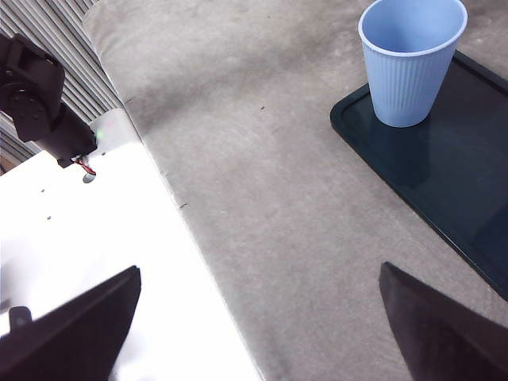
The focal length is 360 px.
Give the horizontal offset in the image from the fingertips to the tray at (444,175). Right: 173 millimeters
Along the approach vector, what's the offset from the TCP to the tray at (444,175)? 216 millimeters
